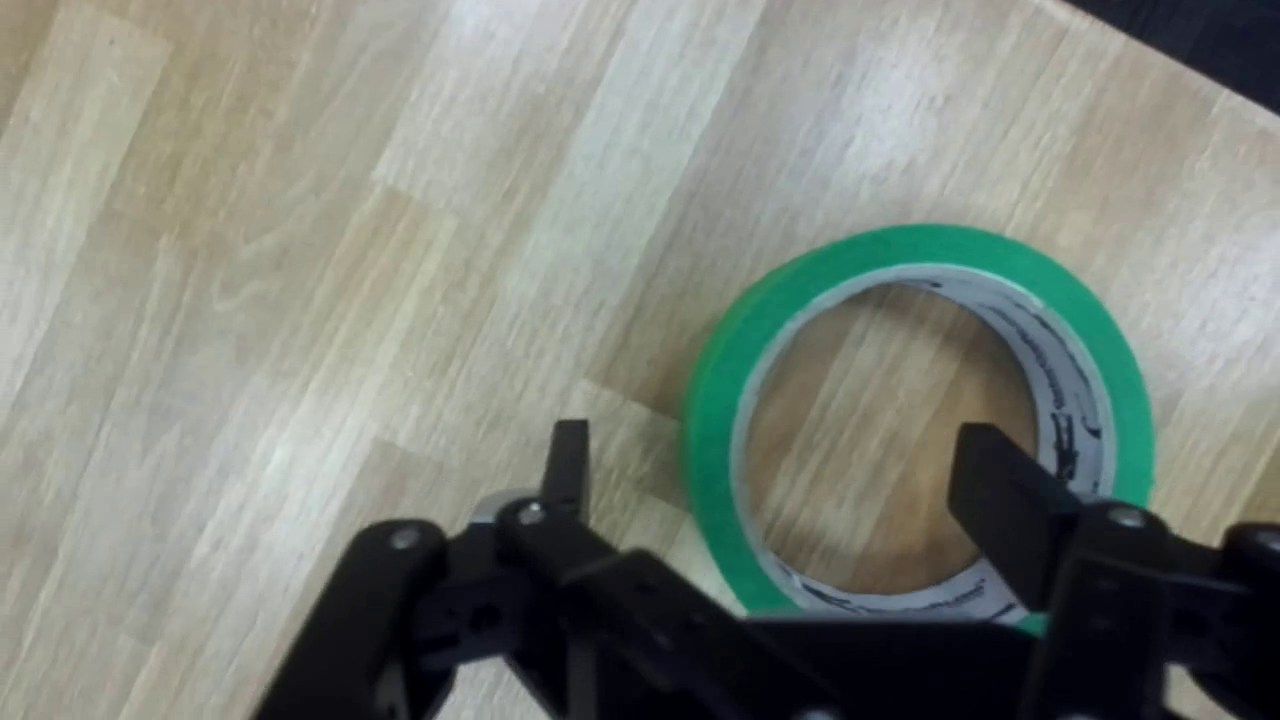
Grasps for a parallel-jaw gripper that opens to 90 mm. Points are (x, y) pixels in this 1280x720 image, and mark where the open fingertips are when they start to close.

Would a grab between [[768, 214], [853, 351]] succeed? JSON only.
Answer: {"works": true}

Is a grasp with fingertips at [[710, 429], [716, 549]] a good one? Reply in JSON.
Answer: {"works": false, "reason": "too_narrow"}

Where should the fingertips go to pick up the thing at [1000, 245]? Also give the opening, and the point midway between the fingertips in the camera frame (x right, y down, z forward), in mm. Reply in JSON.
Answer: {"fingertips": [[816, 198], [857, 343]], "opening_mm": 36, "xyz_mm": [47, -22, 175]}

